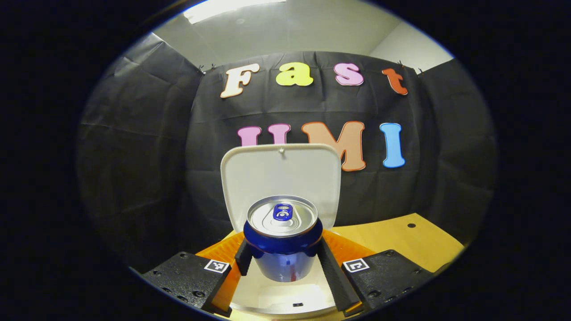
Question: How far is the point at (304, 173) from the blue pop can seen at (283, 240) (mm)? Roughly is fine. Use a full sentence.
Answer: The segment joining the point at (304, 173) and the blue pop can seen at (283, 240) has a length of 143 mm.

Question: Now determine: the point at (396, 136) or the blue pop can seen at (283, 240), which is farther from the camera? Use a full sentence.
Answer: Out of the point at (396, 136) and the blue pop can seen at (283, 240), the one further from the camera is the point at (396, 136).

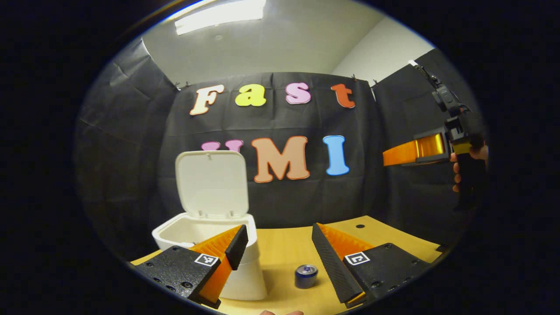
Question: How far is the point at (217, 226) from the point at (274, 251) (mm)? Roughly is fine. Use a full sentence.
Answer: The segment joining the point at (217, 226) and the point at (274, 251) has a length of 324 mm.

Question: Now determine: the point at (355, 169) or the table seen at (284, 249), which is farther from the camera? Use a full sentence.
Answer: Out of the point at (355, 169) and the table seen at (284, 249), the one further from the camera is the point at (355, 169).

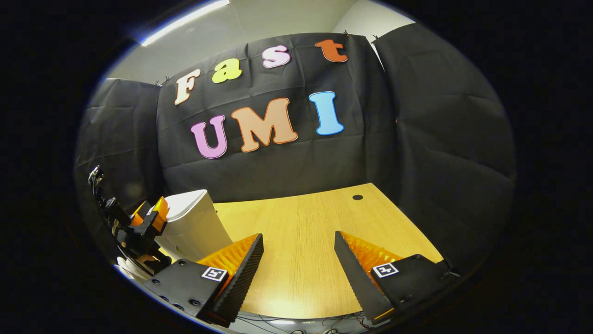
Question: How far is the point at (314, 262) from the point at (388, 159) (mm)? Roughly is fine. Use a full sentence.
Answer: The segment joining the point at (314, 262) and the point at (388, 159) has a length of 798 mm.

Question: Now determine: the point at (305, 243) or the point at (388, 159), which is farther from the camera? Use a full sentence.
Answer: Out of the point at (305, 243) and the point at (388, 159), the one further from the camera is the point at (388, 159).

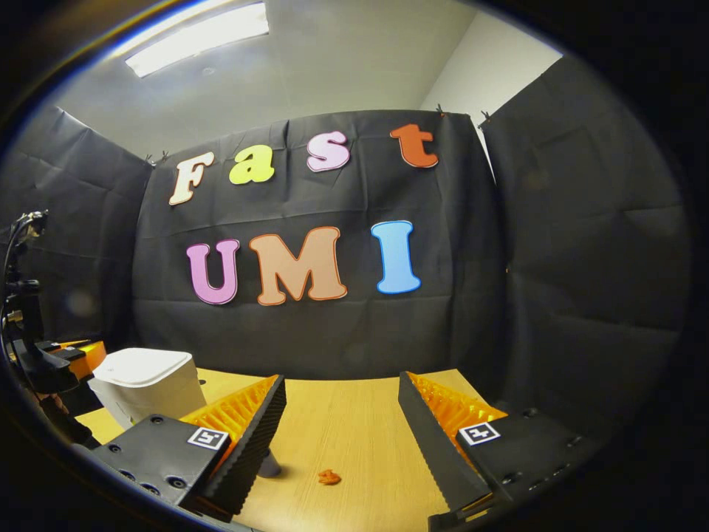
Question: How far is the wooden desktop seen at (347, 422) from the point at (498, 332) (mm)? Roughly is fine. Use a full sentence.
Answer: The segment joining the wooden desktop seen at (347, 422) and the point at (498, 332) has a length of 681 mm.

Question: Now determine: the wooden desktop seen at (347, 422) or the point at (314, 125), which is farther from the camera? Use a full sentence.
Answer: Out of the wooden desktop seen at (347, 422) and the point at (314, 125), the one further from the camera is the point at (314, 125).

